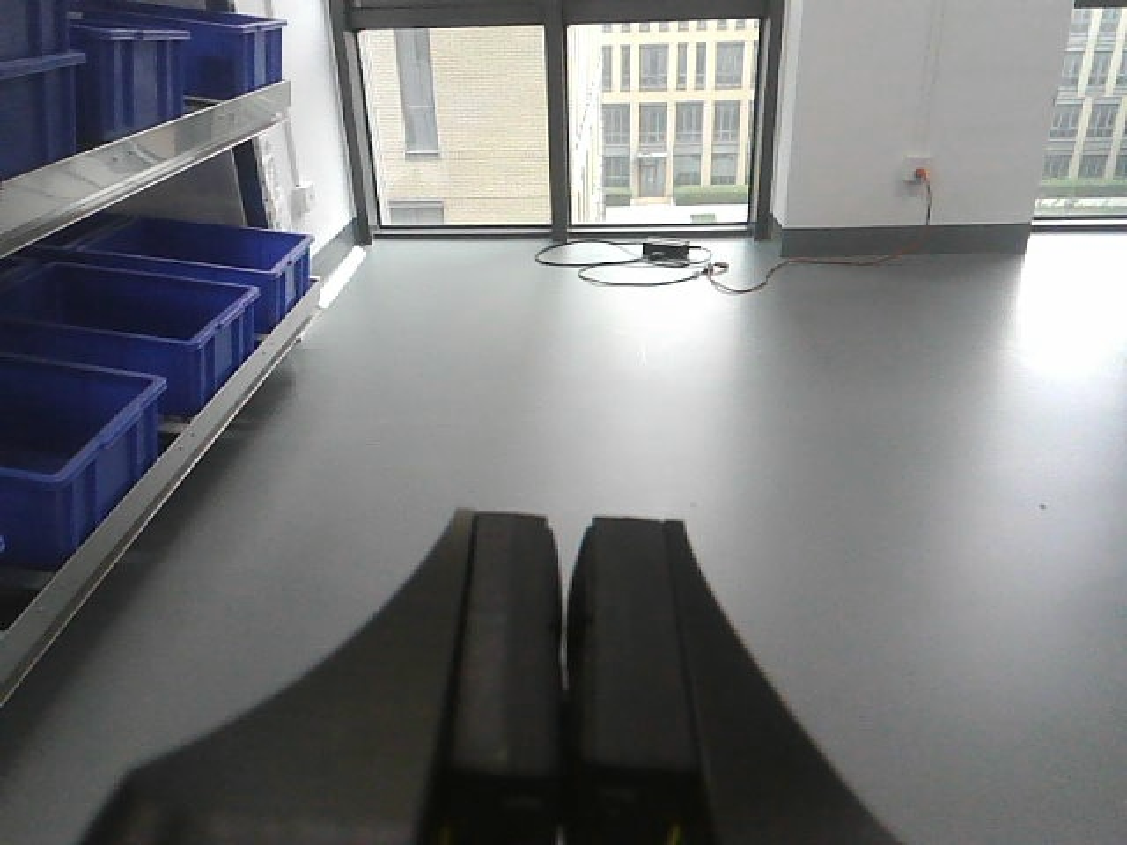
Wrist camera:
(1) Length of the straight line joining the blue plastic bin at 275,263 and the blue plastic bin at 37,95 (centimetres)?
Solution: Approximately 112.3 centimeters.
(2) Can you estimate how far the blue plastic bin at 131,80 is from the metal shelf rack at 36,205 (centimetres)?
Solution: Approximately 33.8 centimeters.
